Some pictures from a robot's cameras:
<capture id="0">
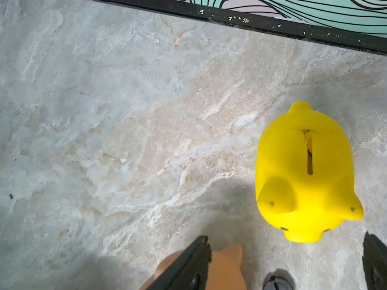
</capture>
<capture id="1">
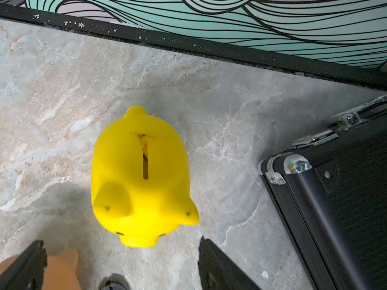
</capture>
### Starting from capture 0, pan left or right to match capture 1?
right

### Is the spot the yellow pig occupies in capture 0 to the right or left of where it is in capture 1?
right

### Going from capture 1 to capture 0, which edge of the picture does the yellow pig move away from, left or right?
left

